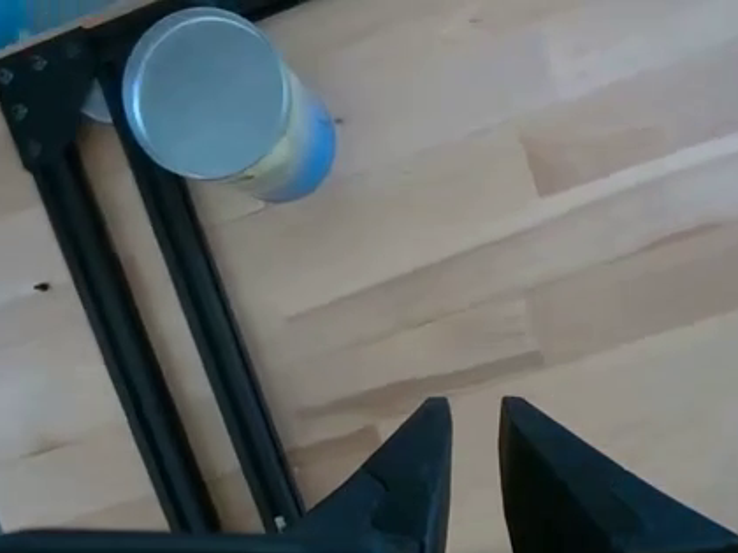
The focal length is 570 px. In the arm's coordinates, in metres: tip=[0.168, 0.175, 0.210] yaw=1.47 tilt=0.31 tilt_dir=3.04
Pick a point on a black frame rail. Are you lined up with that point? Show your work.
Black frame rail: at (44, 78)
Going straight down, the gripper lands at: (436, 340)
Error right in the image ~ -0.214 m
Error up in the image ~ 0.144 m
Image right, in the arm's axes = (cos(yaw), sin(yaw)) = (cos(1.47), sin(1.47)) = (0.101, 0.995)
Image up, in the arm's axes = (-sin(yaw), cos(yaw)) = (-0.995, 0.101)
Move = error right * image right + error up * image up = -0.214 * (0.101, 0.995) + 0.144 * (-0.995, 0.101) = (-0.165, -0.198) m
Target = tip + move = (0.168, 0.175) + (-0.165, -0.198) = (0.003, -0.023) m
Distance to move = sqrt((-0.165)**2 + (-0.198)**2) = 0.258 m
Lined up (within 0.02 m)? 0.258 >= 0.02, so no
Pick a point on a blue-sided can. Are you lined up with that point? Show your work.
Blue-sided can: at (231, 123)
Going straight down, the gripper lands at: (436, 340)
Error right in the image ~ -0.087 m
Error up in the image ~ 0.096 m
Image right, in the arm's axes = (cos(yaw), sin(yaw)) = (cos(1.47), sin(1.47)) = (0.101, 0.995)
Image up, in the arm's axes = (-sin(yaw), cos(yaw)) = (-0.995, 0.101)
Move = error right * image right + error up * image up = -0.087 * (0.101, 0.995) + 0.096 * (-0.995, 0.101) = (-0.104, -0.077) m
Target = tip + move = (0.168, 0.175) + (-0.104, -0.077) = (0.064, 0.098) m
Distance to move = sqrt((-0.104)**2 + (-0.077)**2) = 0.129 m
Lined up (within 0.02 m)? 0.129 >= 0.02, so no
